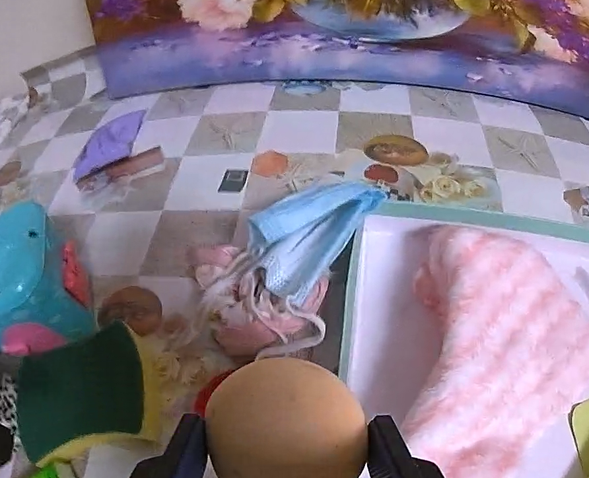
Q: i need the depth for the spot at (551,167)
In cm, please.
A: ~30.6cm
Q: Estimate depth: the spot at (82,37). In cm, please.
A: ~47.3cm
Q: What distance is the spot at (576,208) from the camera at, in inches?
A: ~11.0in
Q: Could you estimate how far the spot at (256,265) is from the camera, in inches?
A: ~8.5in
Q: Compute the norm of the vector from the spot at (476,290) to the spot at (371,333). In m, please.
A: ~0.068m
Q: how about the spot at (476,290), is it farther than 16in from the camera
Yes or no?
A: No
